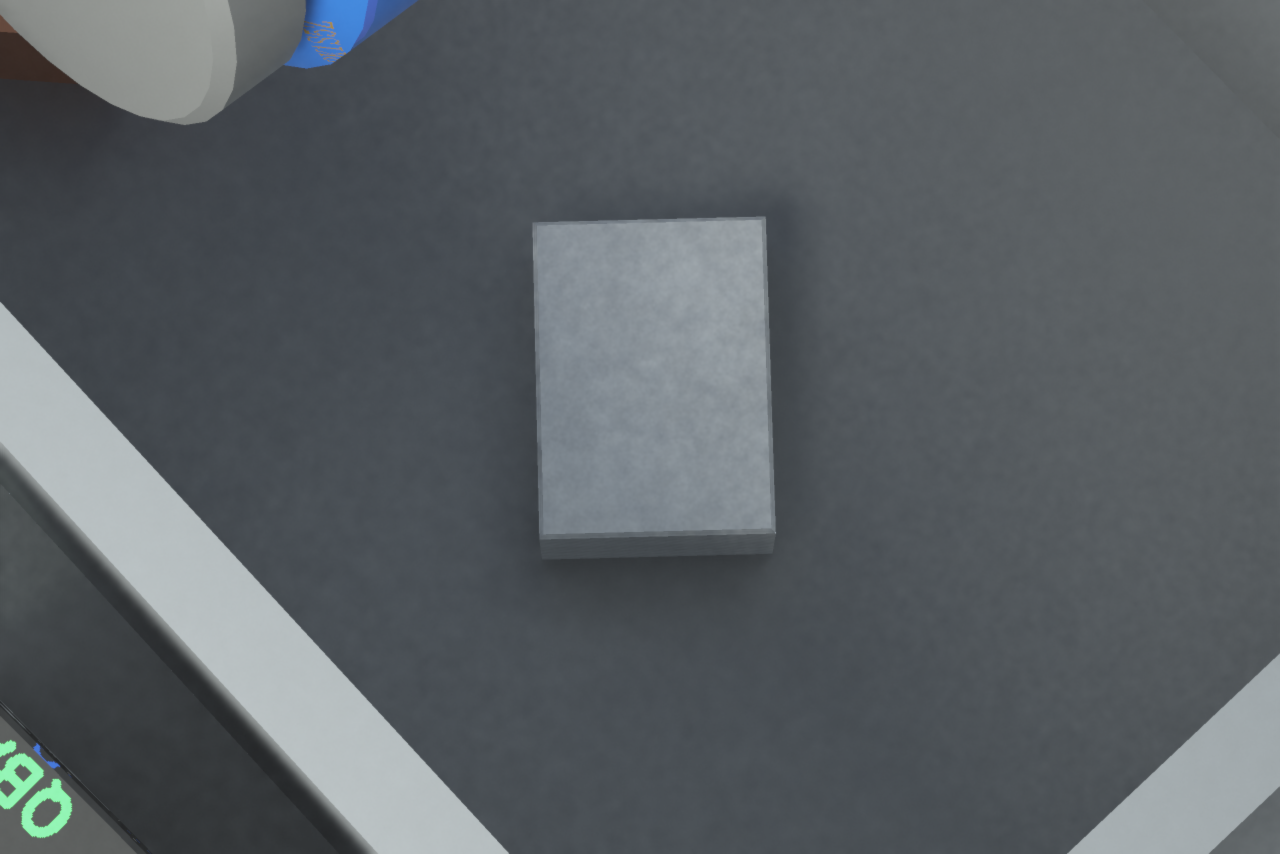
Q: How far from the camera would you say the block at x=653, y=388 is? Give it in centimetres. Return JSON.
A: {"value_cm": 71.4}
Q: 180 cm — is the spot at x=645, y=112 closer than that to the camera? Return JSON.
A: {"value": true}
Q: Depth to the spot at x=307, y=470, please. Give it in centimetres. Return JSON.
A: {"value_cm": 73.2}
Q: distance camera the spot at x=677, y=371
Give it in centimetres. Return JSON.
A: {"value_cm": 71.4}
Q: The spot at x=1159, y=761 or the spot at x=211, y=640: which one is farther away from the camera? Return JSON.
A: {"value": "spot at x=1159, y=761"}
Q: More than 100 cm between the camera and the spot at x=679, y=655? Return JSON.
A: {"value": false}
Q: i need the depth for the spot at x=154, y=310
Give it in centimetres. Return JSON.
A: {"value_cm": 73.7}
